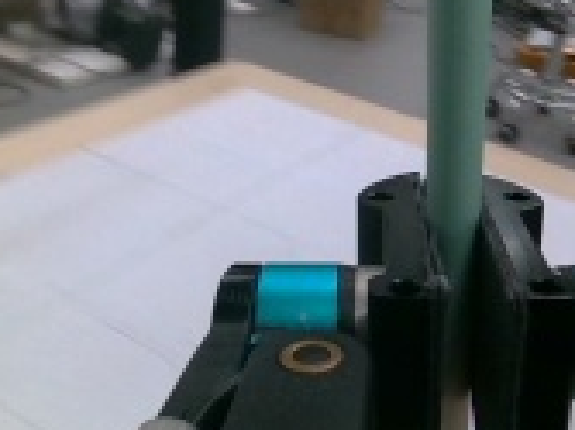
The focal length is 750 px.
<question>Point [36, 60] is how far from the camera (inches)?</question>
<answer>Close to 94.7 inches.</answer>
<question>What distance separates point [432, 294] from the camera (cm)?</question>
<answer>The camera is 7.7 centimetres from point [432, 294].</answer>
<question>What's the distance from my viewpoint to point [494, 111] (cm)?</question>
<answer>Around 238.1 centimetres.</answer>
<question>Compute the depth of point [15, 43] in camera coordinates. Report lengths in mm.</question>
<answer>Around 2509 millimetres.</answer>
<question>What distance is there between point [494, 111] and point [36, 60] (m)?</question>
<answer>approx 1.455 metres</answer>
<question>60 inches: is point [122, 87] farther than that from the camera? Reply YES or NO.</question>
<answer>YES</answer>
